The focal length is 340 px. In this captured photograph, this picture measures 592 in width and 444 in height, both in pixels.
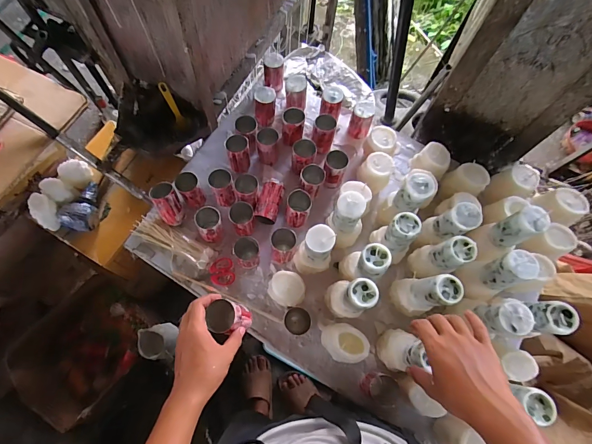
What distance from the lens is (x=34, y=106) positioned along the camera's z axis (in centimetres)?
66.5

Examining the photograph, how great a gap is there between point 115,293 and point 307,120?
953 millimetres

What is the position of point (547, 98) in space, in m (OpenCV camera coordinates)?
(0.495, -0.246, 0.713)

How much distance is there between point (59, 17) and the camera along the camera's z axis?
105.7 cm

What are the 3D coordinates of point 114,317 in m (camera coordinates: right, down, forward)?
(-0.687, 0.360, 1.210)

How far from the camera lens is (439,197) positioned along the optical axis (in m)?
0.81

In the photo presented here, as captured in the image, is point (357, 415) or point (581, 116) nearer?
point (357, 415)

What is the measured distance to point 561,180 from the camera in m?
1.51

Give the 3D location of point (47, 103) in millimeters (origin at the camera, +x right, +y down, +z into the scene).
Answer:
(-535, -255, 678)

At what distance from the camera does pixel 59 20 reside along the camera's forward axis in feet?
3.58

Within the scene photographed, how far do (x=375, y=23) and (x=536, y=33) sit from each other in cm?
97.0

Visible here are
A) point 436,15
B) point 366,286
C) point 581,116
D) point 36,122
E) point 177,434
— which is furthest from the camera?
point 436,15

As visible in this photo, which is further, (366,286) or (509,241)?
(509,241)

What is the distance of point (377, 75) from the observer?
165.5 cm

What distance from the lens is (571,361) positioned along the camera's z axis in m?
0.86

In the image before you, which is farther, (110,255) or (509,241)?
(110,255)

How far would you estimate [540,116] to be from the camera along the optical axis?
745mm

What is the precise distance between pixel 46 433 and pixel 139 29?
142.6 cm

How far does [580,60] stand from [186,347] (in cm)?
81.0

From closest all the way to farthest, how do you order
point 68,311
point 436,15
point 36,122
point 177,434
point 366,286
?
point 177,434 < point 366,286 < point 36,122 < point 68,311 < point 436,15

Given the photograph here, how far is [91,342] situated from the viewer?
117.5 cm

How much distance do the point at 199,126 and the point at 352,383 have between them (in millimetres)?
663

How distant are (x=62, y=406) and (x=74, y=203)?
33.02 inches
